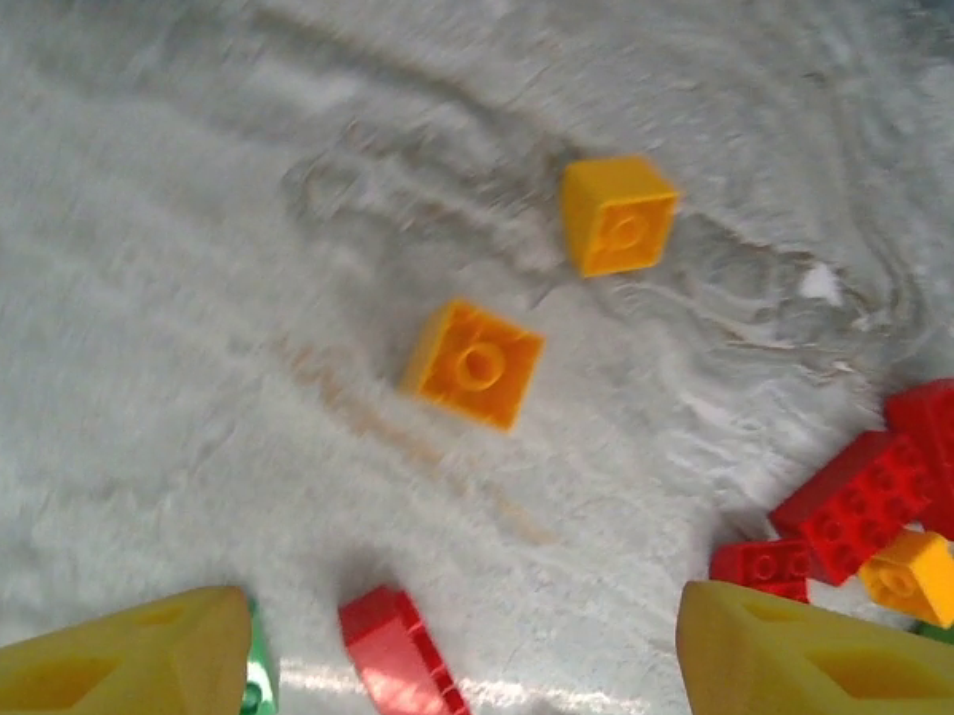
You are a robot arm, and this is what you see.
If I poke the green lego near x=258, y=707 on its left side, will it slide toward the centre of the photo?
yes
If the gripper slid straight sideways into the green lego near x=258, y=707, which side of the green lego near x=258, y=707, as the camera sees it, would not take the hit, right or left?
left
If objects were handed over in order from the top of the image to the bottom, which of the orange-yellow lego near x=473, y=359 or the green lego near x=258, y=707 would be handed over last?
the green lego
